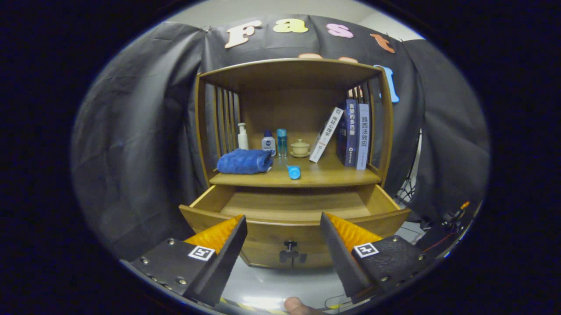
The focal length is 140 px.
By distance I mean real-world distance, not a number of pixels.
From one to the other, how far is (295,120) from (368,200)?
0.505 m

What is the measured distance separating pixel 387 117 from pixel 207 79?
0.552m

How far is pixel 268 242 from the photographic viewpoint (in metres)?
0.255

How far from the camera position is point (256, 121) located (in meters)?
0.669

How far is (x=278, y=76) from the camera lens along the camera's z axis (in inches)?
16.02

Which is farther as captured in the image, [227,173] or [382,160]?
[227,173]

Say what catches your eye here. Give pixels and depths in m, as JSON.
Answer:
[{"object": "cabinet", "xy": [292, 127], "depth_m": 0.666}, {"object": "countertop", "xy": [333, 175], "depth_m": 0.417}, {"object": "small blue tube", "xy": [293, 172], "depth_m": 0.388}, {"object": "drawer", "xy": [293, 205], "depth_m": 0.454}, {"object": "lidded cup", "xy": [300, 148], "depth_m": 0.589}, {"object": "folded blue towel", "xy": [244, 161], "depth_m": 0.432}]

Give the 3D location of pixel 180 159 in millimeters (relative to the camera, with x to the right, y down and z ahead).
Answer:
(-562, -22, 636)

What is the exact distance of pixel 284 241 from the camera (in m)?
0.247

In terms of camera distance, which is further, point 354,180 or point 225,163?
point 225,163

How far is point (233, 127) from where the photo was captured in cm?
57.4

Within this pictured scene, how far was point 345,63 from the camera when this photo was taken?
0.267 meters

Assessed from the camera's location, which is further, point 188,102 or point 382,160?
point 188,102

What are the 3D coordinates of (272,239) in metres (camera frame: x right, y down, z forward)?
(-0.021, 0.177, 0.249)

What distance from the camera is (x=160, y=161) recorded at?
1.553 feet

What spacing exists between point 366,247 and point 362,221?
0.629ft

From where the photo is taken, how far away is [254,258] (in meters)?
0.306

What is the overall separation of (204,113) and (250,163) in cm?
23.1
